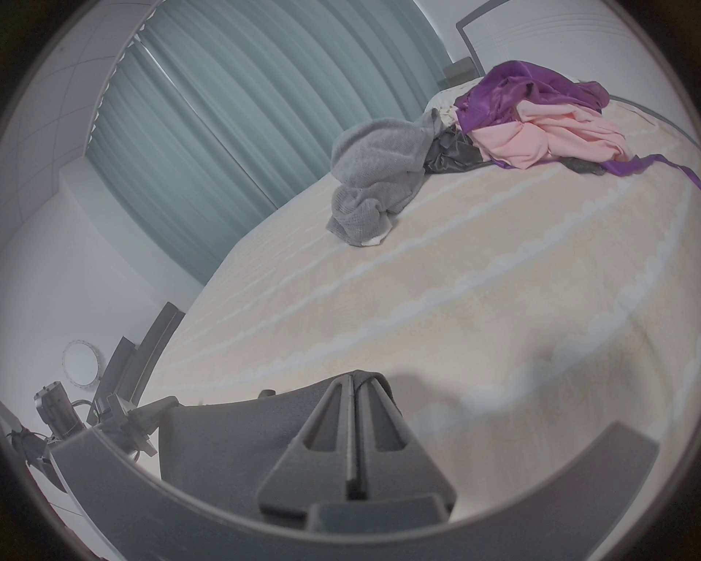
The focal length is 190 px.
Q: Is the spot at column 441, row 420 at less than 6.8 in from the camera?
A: Yes.
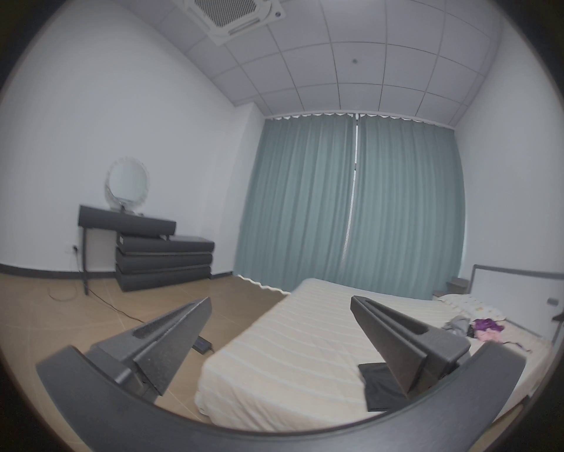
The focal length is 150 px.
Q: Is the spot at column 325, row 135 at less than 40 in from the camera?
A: No.
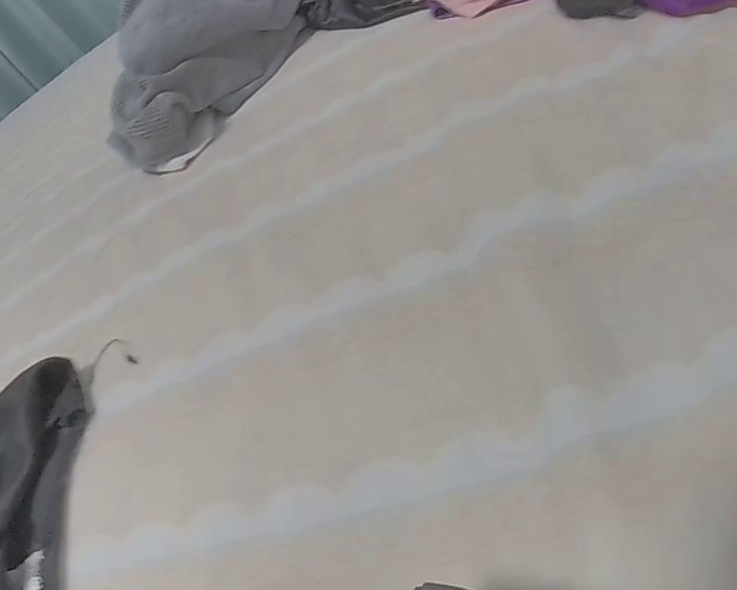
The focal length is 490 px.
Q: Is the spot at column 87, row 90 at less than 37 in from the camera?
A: Yes.
